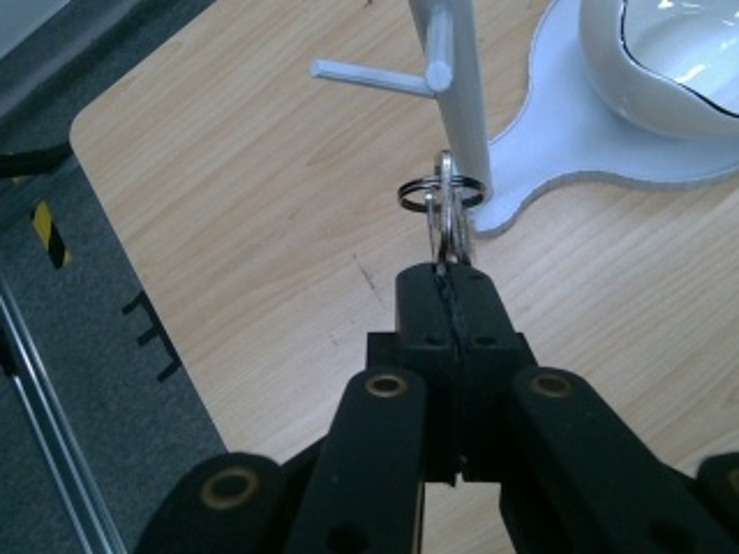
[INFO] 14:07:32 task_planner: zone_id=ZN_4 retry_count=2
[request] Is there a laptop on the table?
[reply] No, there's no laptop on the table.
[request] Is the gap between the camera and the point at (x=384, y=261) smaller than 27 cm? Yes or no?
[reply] no
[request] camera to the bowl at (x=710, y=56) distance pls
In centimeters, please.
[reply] 29.5
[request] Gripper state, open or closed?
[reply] Closed, holding the keys
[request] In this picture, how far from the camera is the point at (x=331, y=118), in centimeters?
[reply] 37.9
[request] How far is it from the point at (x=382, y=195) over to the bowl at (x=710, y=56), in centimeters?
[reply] 22.1
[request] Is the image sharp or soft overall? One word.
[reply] Soft
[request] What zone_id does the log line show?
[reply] The zone_id is ZN_4.
